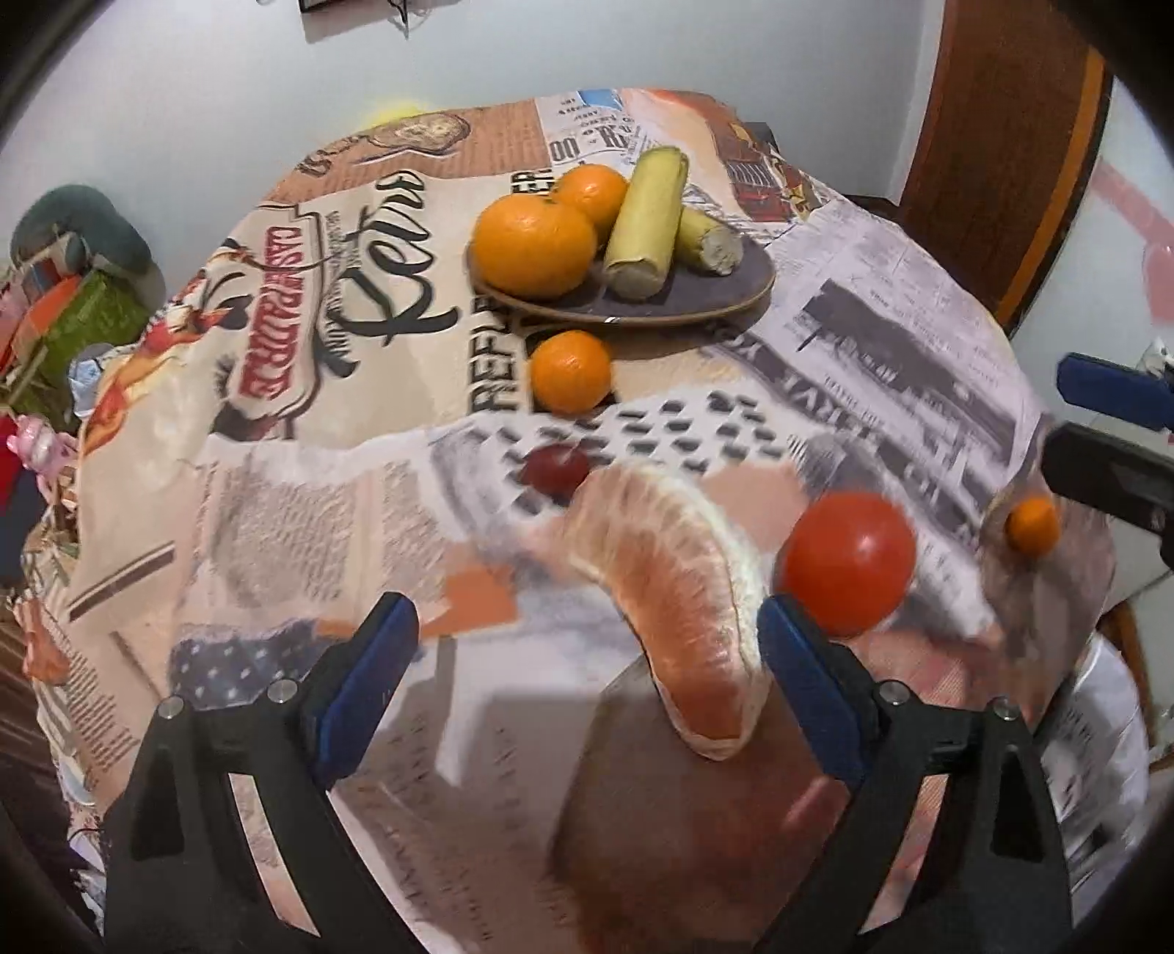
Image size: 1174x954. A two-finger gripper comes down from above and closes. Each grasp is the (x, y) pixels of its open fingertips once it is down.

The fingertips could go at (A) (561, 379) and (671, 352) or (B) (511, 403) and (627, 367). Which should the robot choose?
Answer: B

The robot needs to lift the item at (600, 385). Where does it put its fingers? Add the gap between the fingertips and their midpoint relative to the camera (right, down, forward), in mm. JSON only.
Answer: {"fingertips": [[508, 388], [634, 380]], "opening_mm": 58, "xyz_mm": [-8, -40, 201]}

